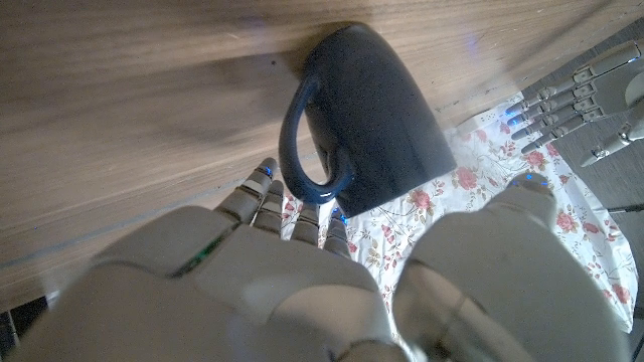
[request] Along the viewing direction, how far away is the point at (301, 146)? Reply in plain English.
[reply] Roughly 12.0 inches.
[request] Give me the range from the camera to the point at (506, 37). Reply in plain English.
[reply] The depth is 11.1 inches.
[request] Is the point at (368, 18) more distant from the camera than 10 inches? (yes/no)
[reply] No.
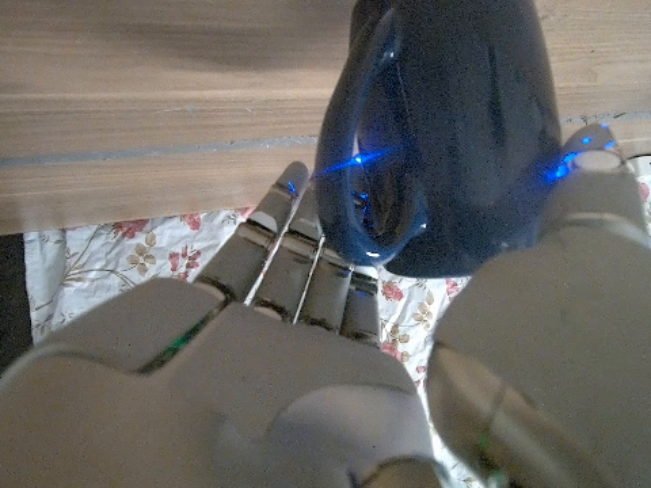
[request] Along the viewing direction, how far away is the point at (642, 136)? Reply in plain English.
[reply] Roughly 19.2 inches.
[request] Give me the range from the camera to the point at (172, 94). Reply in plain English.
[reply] The depth is 8.6 inches.
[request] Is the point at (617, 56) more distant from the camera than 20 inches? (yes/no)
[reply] No.
